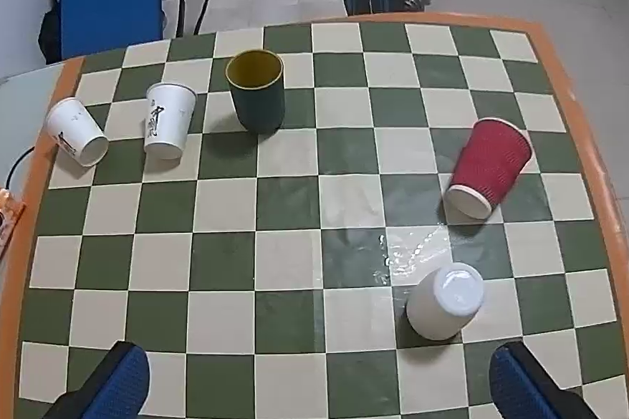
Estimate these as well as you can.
the white cup at pixel <69, 122> distance from lens: 0.530 metres.
the dark green cup at pixel <256, 70> - width: 0.063 metres.
depth reading for the dark green cup at pixel <256, 70>: 0.538 metres.
d(the white cup at pixel <69, 122>, the dark green cup at pixel <256, 70>): 0.270 metres.
